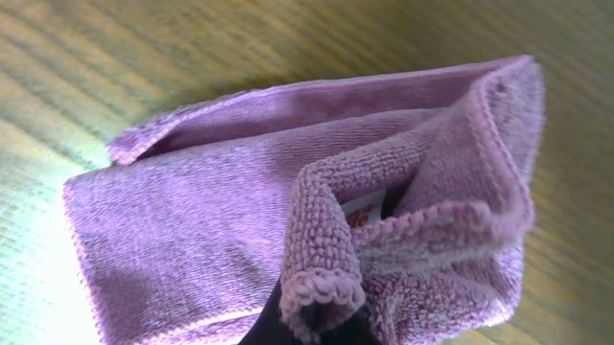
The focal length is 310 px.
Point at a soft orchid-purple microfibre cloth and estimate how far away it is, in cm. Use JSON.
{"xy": [209, 216], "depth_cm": 13.1}
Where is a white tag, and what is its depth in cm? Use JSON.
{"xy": [361, 209], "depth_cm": 10.2}
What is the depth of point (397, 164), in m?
0.10
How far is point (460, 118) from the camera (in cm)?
9.9
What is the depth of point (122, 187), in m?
0.13
